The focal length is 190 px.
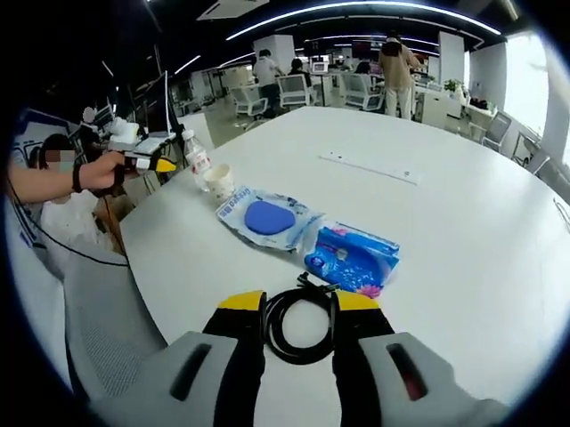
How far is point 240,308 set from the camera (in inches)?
3.30

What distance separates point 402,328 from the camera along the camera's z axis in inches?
7.10

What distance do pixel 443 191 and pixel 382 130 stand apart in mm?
409

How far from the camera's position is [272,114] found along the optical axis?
304.5cm

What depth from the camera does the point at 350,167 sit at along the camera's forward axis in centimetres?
47.1

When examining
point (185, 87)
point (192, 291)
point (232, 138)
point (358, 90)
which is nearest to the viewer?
point (192, 291)

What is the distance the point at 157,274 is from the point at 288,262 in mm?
274

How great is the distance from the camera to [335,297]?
0.10 meters

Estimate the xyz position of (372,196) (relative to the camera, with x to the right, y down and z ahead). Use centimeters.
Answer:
(16.9, -2.6, 37.9)

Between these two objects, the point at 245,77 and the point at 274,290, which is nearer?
the point at 274,290

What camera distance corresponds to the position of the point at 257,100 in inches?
108.46

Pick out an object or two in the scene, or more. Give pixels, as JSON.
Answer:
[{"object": "black cable coil", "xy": [298, 318]}]

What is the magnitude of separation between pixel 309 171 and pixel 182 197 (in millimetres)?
376

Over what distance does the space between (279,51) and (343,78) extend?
272.0 cm

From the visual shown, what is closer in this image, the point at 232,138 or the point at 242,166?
the point at 242,166

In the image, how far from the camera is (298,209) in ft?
1.20

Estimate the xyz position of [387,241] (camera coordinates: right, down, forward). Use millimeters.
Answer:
(157, 55, 282)

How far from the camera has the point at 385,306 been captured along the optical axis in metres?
0.21
